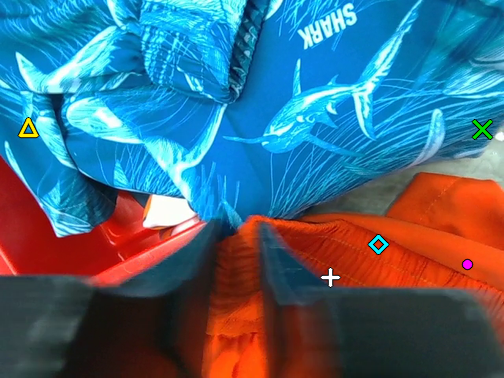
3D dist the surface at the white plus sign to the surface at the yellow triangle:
19.7 centimetres
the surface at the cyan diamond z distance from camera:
18.8 centimetres
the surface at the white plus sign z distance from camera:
18.3 centimetres
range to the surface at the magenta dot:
17.5 centimetres
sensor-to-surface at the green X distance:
13.6 centimetres
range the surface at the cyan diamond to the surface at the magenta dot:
4.9 centimetres
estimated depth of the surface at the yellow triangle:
17.6 centimetres
